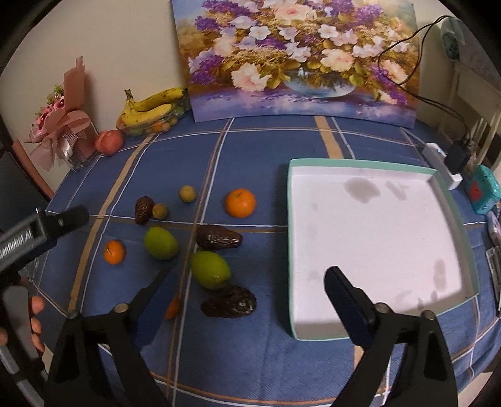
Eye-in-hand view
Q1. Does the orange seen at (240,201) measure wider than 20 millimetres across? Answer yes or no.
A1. yes

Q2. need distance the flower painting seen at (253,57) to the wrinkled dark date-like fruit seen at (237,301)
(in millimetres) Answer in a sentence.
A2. The flower painting seen at (253,57) and the wrinkled dark date-like fruit seen at (237,301) are 443 millimetres apart.

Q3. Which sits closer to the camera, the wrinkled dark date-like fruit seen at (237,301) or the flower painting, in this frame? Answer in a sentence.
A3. Depth-wise, of the wrinkled dark date-like fruit seen at (237,301) and the flower painting, the nearer is the wrinkled dark date-like fruit.

